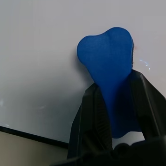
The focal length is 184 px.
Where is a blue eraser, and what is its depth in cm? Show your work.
Position in the image: (107, 63)
Edges: (100, 34), (132, 130)
Apparent span = √((132 - 100)² + (130 - 34)²) = 101 px
True span ≈ 7.2 cm
Depth = focal length × true span / apparent span = 184 × 7.2 / 101 = 13.1 cm
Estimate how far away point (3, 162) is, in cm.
16.6
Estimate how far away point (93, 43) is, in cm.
12.6
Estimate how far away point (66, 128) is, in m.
0.164
